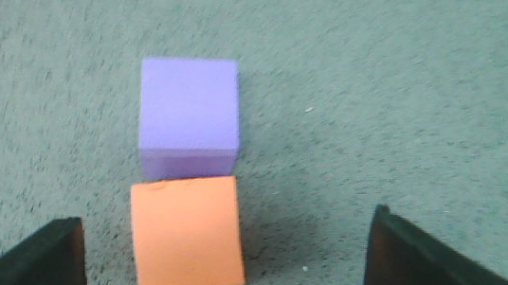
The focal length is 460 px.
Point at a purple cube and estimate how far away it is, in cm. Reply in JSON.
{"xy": [189, 121], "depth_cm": 28.4}
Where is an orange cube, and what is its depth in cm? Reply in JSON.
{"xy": [187, 238], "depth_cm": 25.9}
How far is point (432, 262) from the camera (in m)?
0.084
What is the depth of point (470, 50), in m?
0.394
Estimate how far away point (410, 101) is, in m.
0.371
